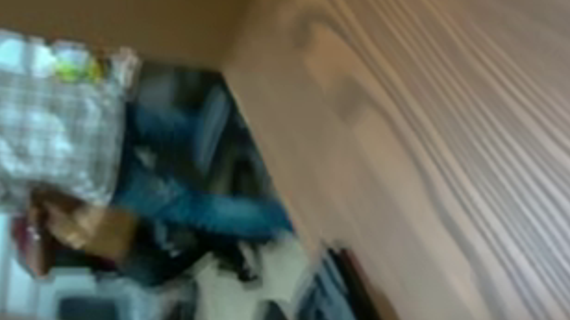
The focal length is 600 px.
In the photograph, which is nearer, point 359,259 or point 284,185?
point 359,259

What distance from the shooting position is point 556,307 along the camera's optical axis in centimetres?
36.1

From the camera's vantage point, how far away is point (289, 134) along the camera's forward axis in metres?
0.673

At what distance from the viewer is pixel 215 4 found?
802mm

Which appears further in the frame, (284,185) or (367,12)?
(284,185)

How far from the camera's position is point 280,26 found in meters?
0.707

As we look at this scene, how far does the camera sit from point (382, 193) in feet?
1.680

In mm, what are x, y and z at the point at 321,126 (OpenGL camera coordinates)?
(35, 34, -609)

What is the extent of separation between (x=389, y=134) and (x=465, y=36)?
0.109m

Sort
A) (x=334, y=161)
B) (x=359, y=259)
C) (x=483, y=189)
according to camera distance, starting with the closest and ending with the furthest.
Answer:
(x=483, y=189)
(x=359, y=259)
(x=334, y=161)

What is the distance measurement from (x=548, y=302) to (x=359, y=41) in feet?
0.912

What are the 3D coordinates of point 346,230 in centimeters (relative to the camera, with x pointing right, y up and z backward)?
(5.5, -6.3, -56.0)

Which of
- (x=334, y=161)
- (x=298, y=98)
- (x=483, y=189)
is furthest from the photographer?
(x=298, y=98)

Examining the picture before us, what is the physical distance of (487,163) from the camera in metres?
0.410

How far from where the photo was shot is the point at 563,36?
14.16 inches

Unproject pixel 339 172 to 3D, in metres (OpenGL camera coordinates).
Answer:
(0.050, -0.011, -0.573)

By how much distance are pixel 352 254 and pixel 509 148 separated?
0.198 m

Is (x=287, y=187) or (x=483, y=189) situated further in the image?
(x=287, y=187)

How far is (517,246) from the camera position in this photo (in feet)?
1.270

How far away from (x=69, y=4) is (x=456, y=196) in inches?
21.34

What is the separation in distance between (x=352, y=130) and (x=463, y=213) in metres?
0.155

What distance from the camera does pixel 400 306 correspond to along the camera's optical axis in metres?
0.488

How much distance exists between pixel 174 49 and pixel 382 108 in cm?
40.4
